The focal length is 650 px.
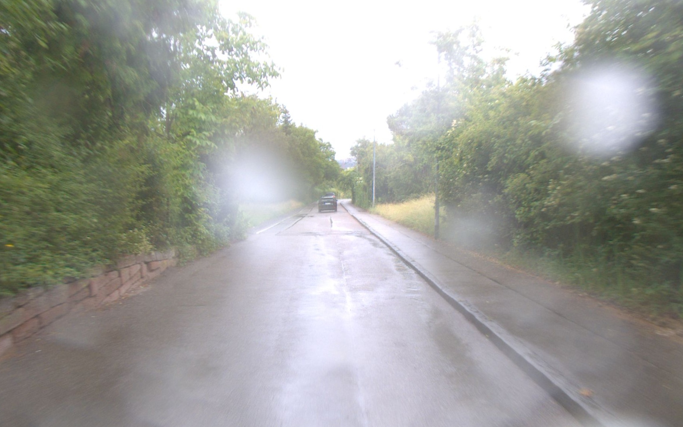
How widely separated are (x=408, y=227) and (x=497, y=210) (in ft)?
47.1

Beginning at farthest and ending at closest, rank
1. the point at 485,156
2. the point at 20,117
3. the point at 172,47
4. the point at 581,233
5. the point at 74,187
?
the point at 485,156 > the point at 581,233 > the point at 172,47 > the point at 74,187 > the point at 20,117

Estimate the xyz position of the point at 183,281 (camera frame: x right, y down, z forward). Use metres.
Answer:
(-2.81, 1.16, 11.59)

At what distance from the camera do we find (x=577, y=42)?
286 inches

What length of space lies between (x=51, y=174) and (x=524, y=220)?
802cm

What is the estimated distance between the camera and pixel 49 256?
22.7ft

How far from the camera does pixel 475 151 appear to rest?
14.0m

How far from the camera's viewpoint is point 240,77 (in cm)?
1587

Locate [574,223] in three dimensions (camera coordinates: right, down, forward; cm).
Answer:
(377, 15, 1050)

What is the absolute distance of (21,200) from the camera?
640 cm

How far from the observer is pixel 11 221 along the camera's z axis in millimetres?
6044

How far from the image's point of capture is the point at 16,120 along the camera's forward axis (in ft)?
22.0

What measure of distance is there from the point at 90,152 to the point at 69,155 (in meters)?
0.28

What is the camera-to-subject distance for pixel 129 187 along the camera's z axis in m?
9.52

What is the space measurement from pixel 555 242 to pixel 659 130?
15.0ft

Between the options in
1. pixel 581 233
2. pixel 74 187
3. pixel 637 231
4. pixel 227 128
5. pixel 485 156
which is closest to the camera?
pixel 74 187

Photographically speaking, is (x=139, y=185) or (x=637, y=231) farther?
(x=139, y=185)

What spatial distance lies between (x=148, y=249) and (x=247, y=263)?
3.43 meters

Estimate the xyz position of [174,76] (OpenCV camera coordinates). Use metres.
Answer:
(-2.66, -2.08, 10.32)

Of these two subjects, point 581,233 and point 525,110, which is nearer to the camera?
point 581,233

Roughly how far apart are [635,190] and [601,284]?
132 cm

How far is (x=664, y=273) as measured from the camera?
7.76 metres

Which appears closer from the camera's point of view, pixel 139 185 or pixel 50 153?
pixel 50 153
